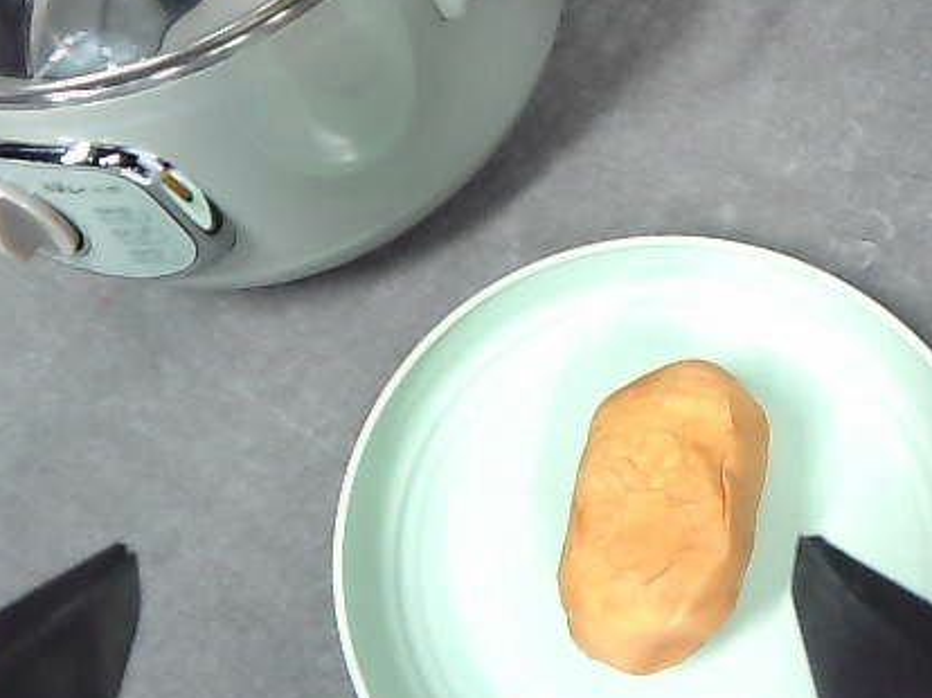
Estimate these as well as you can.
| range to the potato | 0.277 meters |
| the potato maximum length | 0.087 meters |
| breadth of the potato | 0.049 meters |
